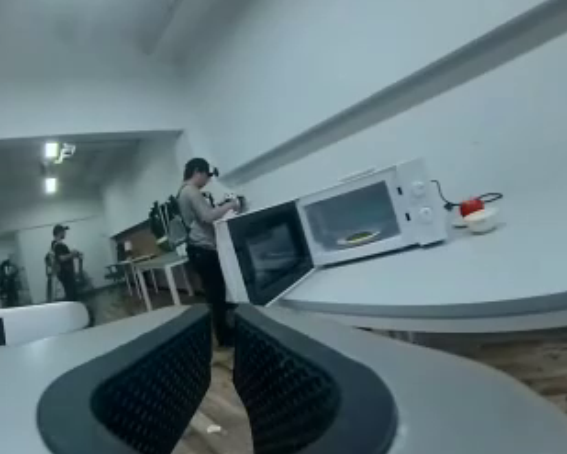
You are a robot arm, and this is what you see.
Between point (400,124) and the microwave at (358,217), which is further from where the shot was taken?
point (400,124)

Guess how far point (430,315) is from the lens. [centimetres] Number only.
49.4

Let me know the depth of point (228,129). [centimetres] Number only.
253.3

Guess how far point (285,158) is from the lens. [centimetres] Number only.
234.8

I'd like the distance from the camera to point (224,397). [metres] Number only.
1.590

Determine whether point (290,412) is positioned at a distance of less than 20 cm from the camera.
Yes

